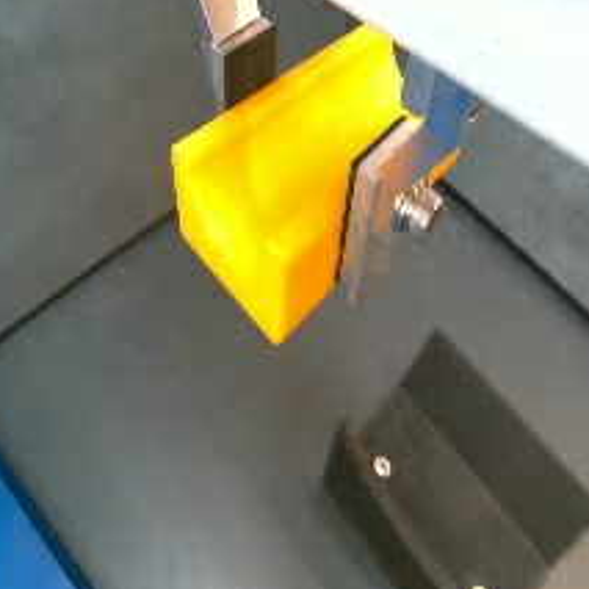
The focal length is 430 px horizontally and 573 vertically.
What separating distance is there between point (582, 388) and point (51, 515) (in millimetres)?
373

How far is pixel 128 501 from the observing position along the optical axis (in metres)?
0.270

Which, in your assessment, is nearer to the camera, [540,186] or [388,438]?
[388,438]

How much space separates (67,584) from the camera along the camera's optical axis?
203 millimetres

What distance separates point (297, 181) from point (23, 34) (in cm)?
27.8

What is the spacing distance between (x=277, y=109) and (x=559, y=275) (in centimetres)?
30.3

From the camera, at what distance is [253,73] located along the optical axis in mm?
142

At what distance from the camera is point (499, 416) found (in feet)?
0.905

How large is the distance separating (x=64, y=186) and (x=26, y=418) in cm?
13.1

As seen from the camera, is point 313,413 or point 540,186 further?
point 540,186

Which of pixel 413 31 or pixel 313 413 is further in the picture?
pixel 313 413

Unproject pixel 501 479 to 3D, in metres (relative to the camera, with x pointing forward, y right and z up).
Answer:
(0.277, 0.130, -0.088)

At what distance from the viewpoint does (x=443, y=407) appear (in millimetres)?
294

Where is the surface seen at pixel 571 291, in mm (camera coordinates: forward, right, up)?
(350, 217, 2)

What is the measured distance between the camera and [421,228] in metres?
0.112

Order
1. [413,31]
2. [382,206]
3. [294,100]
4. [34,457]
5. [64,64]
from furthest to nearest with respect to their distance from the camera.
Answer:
[64,64] > [34,457] > [294,100] > [382,206] > [413,31]

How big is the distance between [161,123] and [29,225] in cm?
11.9

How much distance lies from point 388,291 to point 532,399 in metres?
0.118

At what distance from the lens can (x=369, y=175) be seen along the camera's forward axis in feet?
0.344

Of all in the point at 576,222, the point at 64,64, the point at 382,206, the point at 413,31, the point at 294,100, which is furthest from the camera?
the point at 576,222

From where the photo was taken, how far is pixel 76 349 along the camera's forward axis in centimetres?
31.2

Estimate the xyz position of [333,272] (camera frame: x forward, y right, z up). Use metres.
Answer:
(0.130, 0.011, 0.005)

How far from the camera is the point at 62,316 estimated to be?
0.323 metres
